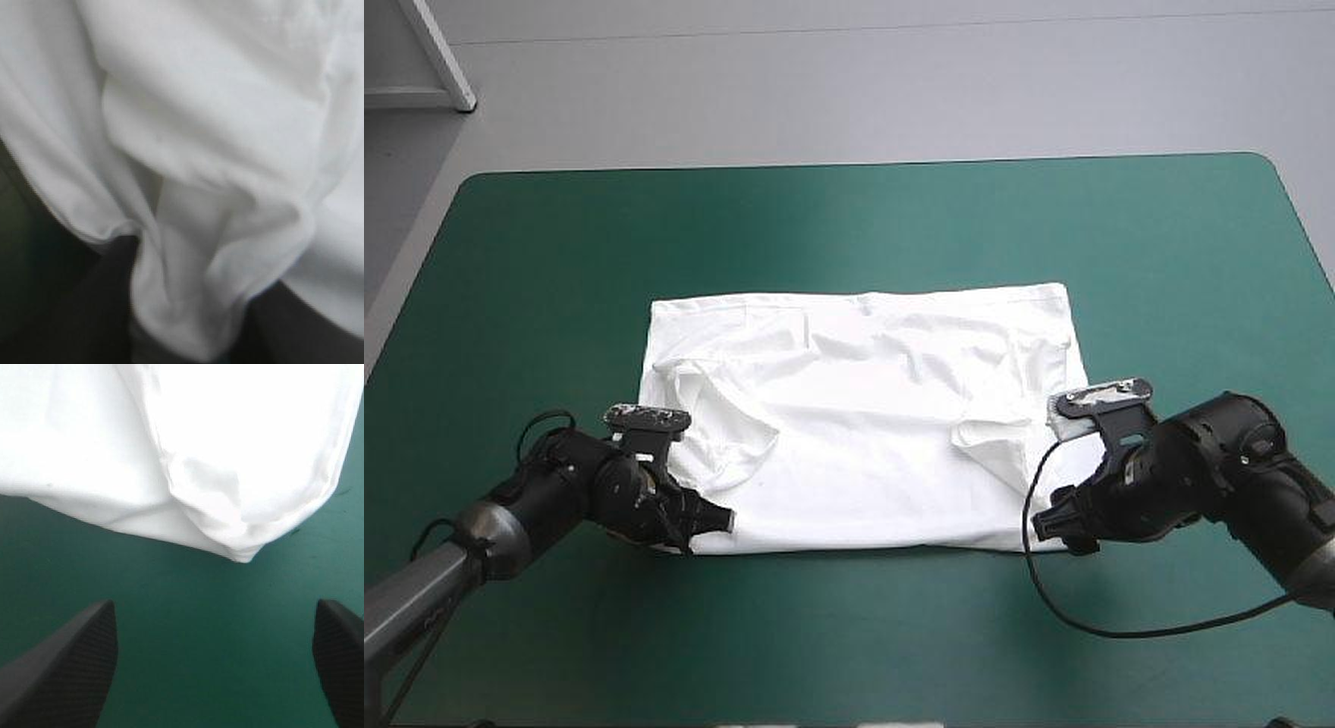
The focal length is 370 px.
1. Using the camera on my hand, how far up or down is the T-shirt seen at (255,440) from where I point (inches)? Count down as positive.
-1.8
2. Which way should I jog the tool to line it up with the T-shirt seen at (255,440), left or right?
right
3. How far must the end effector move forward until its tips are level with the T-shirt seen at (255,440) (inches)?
3.8
